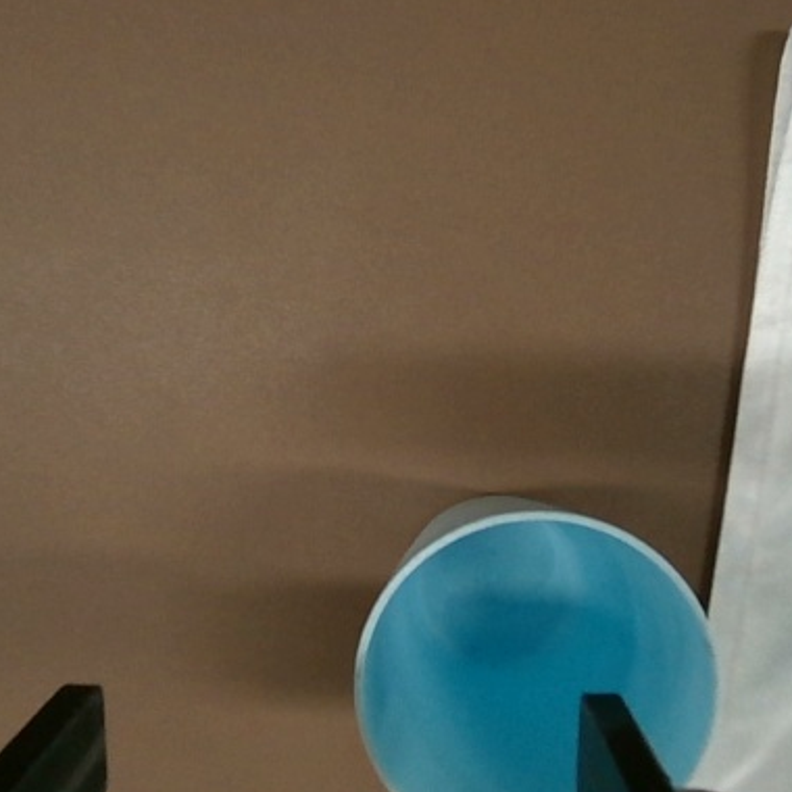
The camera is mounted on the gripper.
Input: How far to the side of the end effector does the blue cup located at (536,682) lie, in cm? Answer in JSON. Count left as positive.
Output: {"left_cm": -5.2}
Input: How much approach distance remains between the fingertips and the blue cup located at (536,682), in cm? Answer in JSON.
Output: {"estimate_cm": 7.3}
